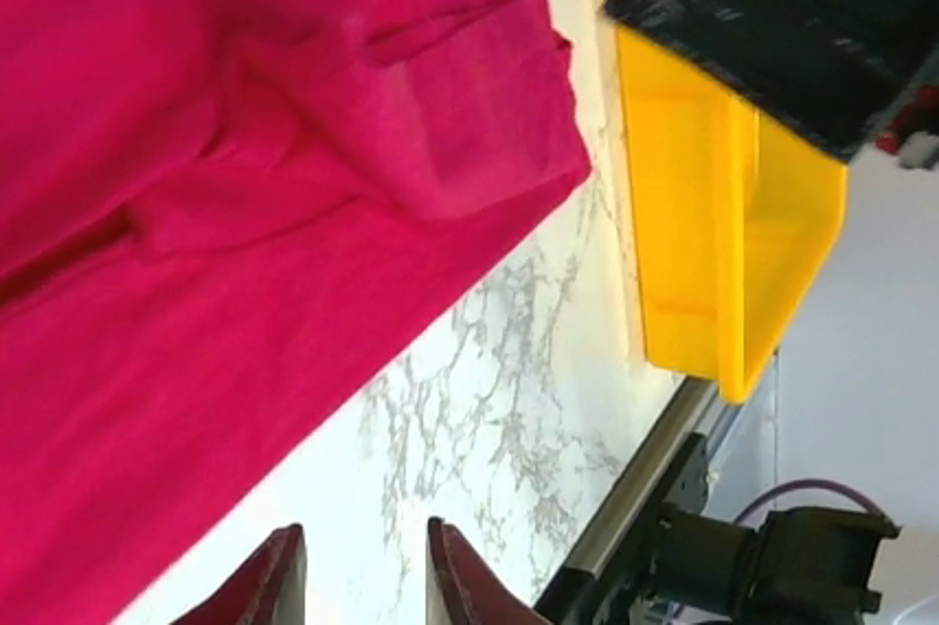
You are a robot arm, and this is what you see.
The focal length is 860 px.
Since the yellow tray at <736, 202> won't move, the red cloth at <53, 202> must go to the right in the image to meet it.
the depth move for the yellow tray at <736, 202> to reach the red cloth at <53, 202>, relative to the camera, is closer
